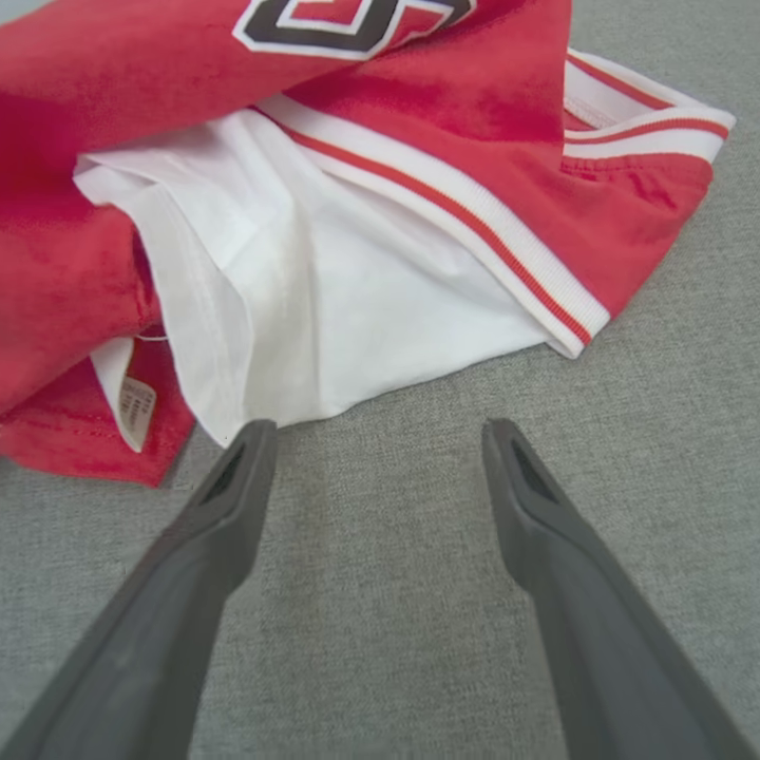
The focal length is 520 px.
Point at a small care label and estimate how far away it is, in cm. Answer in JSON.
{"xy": [135, 394], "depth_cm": 13.2}
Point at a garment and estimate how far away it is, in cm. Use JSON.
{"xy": [562, 188], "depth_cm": 14.6}
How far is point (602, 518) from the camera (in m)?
0.133
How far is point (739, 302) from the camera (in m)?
0.156
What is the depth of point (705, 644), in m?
0.121
